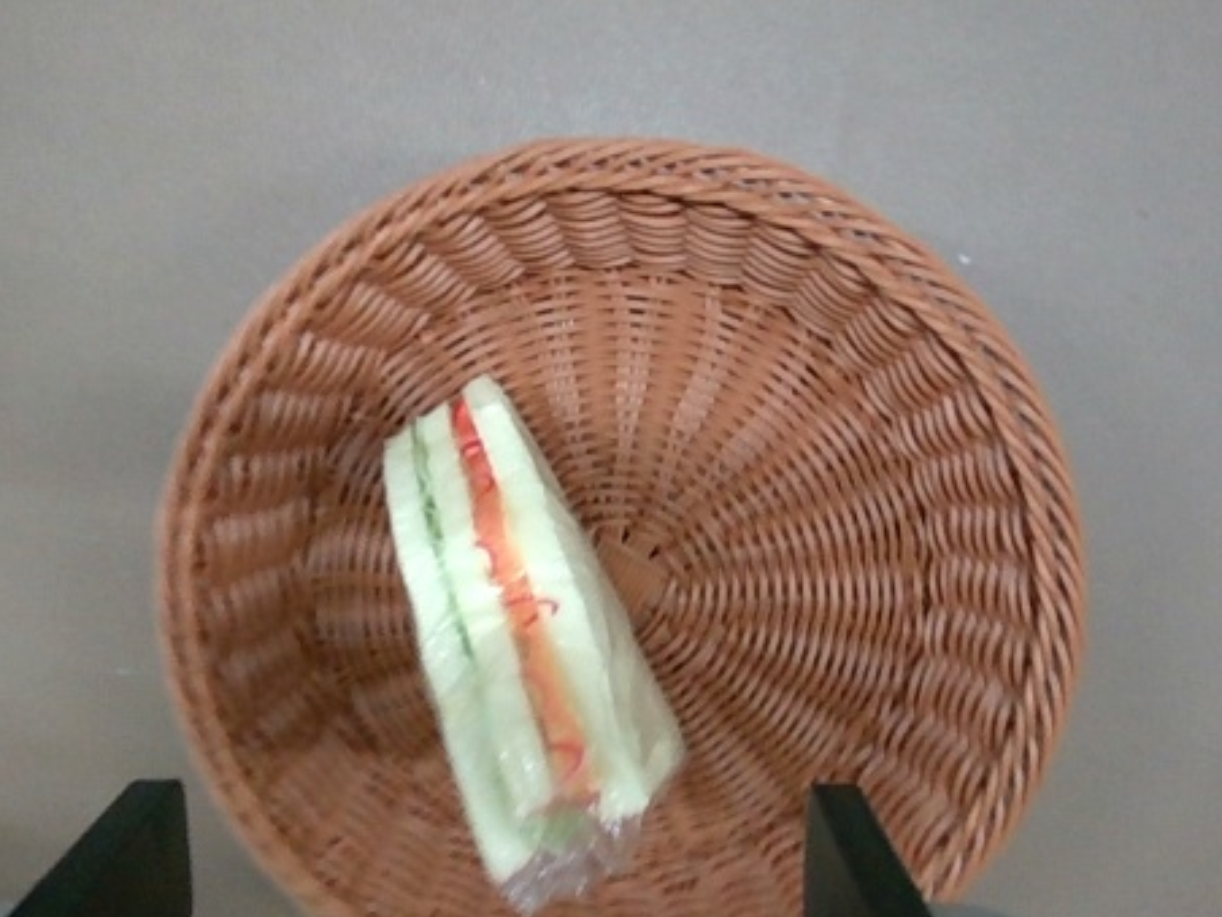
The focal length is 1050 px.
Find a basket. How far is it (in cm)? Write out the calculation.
Location: (801, 447)
Opposite edges: (160, 584), (1082, 584)
Size in pixels = 1082 - 160 = 922 px
Actual size ≈ 28.9 cm
Distance = focal length × actual size / size in pixels = 1050 × 28.9 / 922 = 32.9 cm
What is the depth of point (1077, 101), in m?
0.347
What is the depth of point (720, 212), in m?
0.316
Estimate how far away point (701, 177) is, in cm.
30.7
